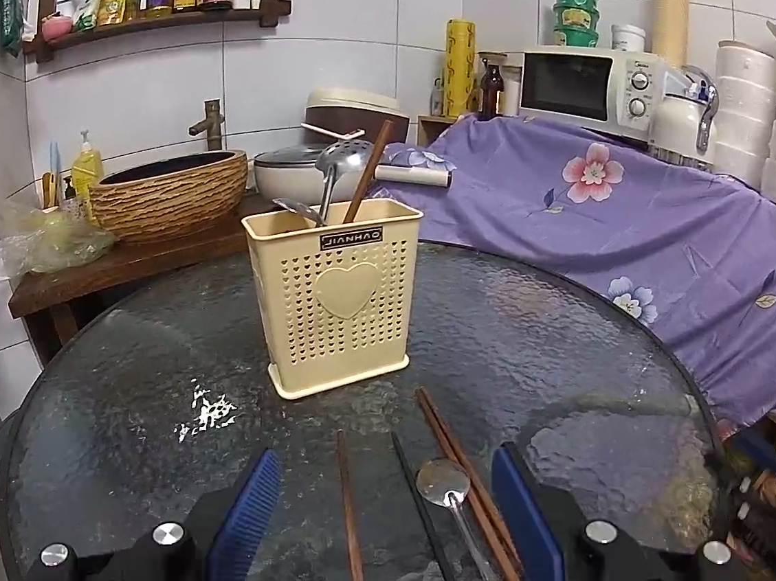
Q: Pushing it away from the image centre, which direction does the purple floral cloth at 738,282 go: left or right?
A: Right
Q: Suppose the purple floral cloth at 738,282 gets bumped leftward in the photo. Does that move it toward the centre?
A: Yes
